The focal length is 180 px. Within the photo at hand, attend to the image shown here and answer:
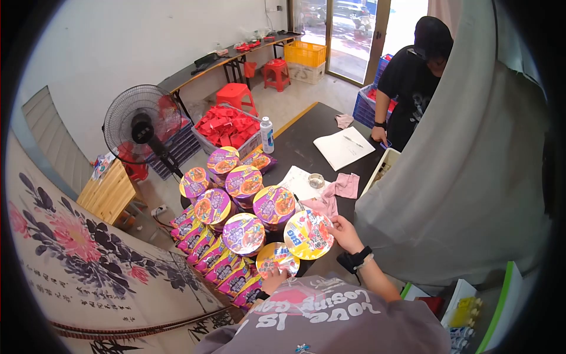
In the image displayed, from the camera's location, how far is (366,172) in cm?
84.6

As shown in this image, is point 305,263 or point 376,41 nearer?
point 305,263

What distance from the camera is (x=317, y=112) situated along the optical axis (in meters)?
1.098

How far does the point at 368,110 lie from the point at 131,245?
7.633ft

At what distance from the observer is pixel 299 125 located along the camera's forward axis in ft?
3.409

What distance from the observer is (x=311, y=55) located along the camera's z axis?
227.9 cm

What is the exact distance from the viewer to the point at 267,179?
849mm

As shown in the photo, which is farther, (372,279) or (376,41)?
(376,41)

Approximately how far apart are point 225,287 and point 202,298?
414 mm

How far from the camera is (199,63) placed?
1.775 metres

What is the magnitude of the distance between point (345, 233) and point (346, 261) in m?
0.082

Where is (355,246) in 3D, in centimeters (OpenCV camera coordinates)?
(19.0, 18.8, 41.2)

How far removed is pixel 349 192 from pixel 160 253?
103.8 centimetres

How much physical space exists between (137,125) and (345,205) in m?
1.087

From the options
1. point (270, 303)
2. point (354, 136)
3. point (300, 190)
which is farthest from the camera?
point (354, 136)

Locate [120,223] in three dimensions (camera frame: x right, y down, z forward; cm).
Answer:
(-150.4, 47.1, 113.3)

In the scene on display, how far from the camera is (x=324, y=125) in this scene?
1.029 metres

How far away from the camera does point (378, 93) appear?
0.855 metres

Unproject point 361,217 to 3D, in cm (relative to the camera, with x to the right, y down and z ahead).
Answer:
(35.8, 19.8, 73.6)

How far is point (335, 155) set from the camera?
0.905 metres

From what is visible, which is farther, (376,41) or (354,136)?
(376,41)

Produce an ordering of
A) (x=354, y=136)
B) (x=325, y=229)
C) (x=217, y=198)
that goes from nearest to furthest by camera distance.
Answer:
(x=325, y=229) → (x=217, y=198) → (x=354, y=136)

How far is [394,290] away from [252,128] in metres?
1.457
